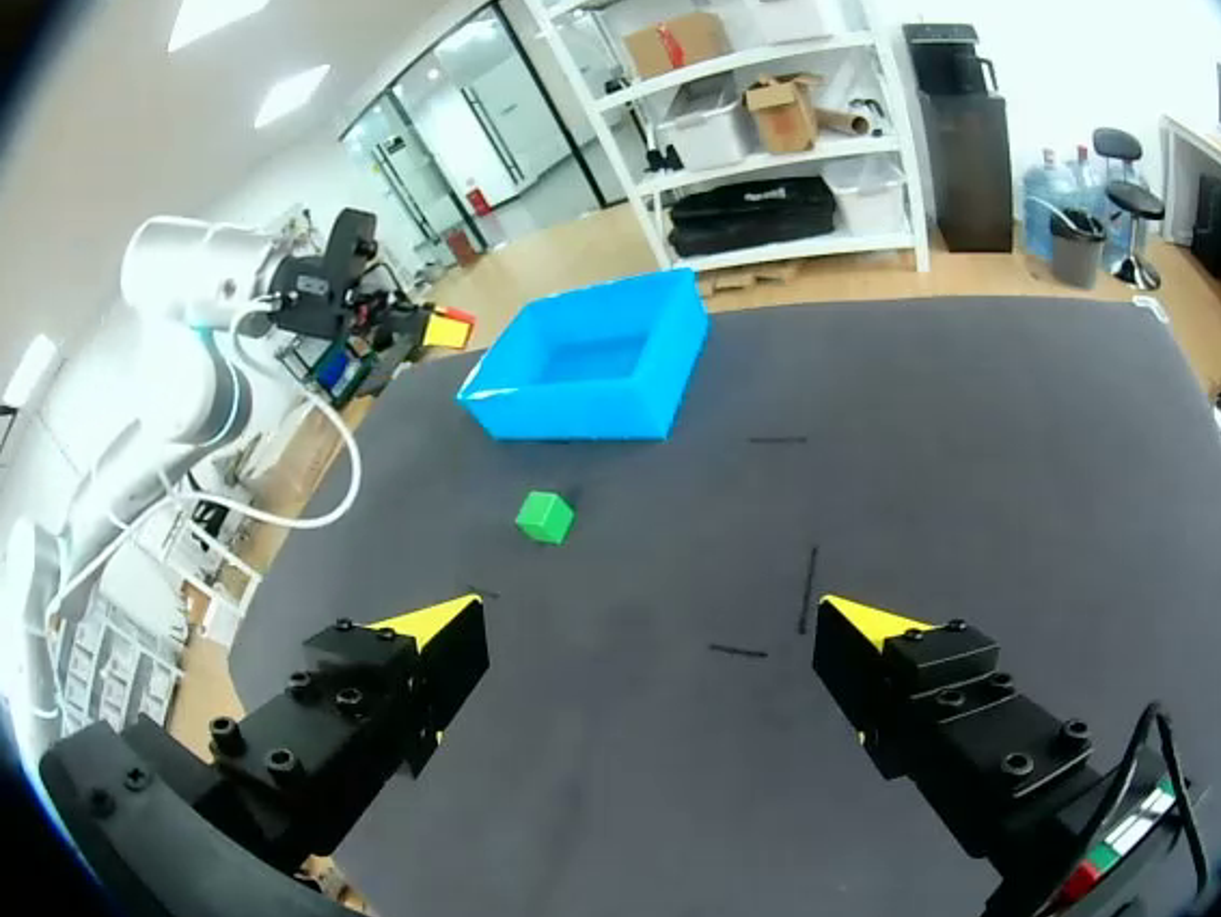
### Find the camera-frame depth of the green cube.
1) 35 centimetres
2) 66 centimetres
1

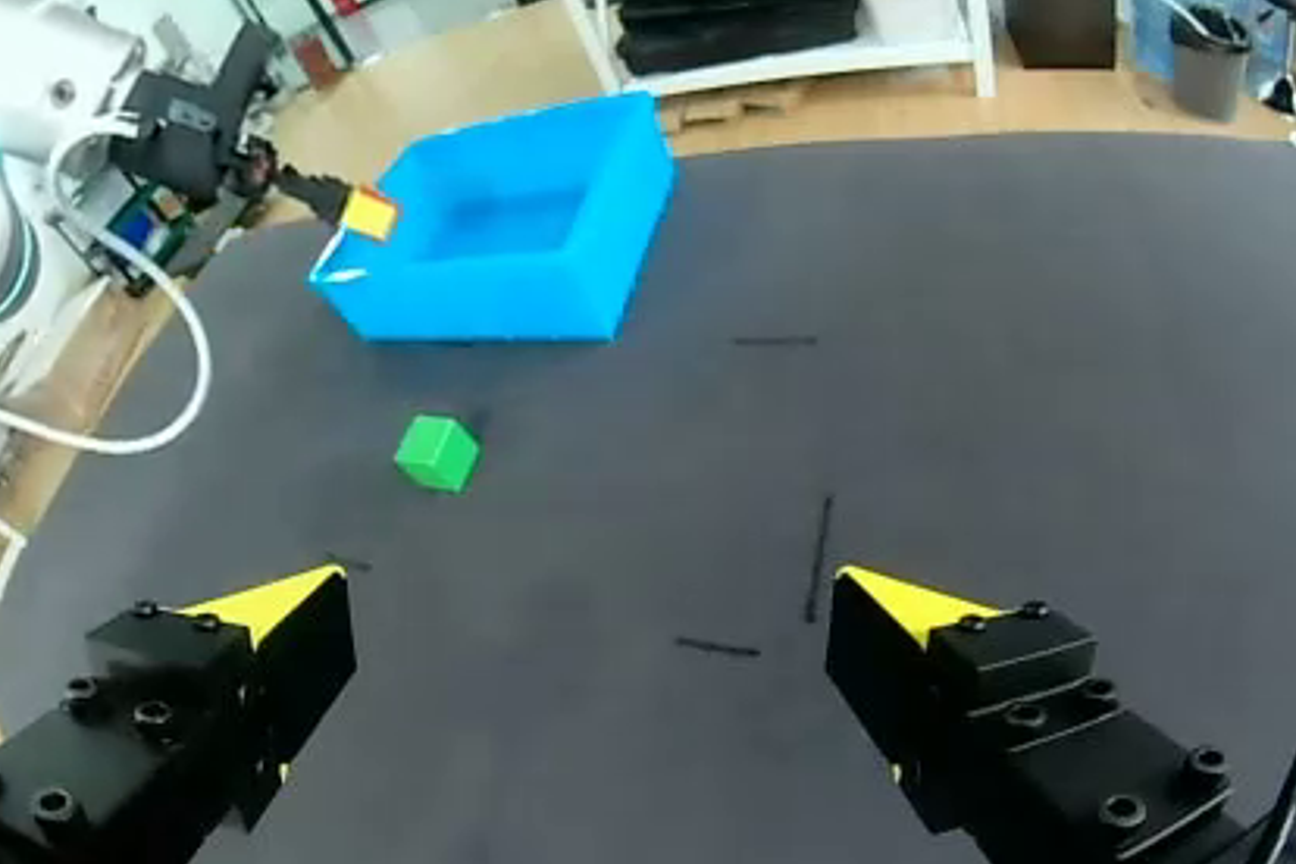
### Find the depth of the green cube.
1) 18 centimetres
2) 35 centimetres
2

